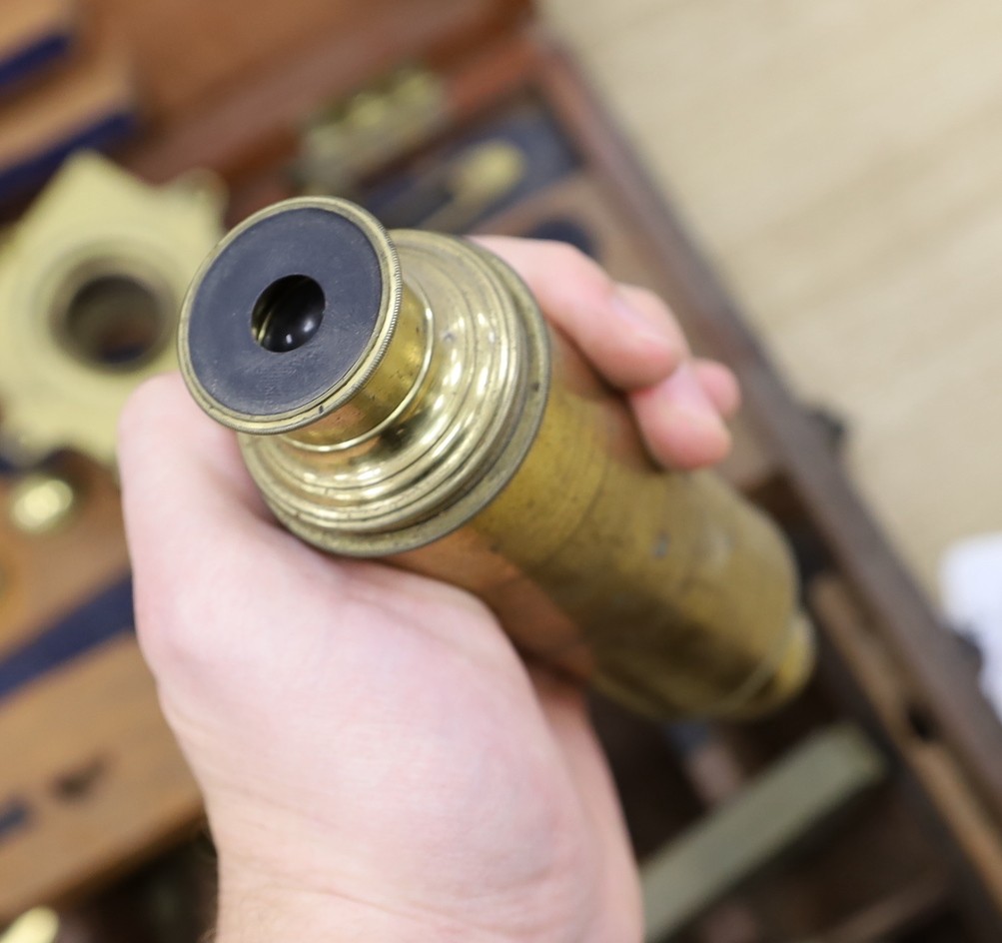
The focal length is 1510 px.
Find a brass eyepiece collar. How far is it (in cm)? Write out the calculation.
Location: (291, 316)
Edges: (213, 416), (367, 214)
Size in the image = √((367 - 213)² + (416 - 214)²) = 254 px
Real size ≈ 4.0 cm
Distance from the camera = focal length × real size / size in the image = 1510 × 4.0 / 254 = 23.8 cm
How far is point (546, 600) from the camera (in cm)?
28.6
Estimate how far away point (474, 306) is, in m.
0.26
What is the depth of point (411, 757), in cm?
27.7
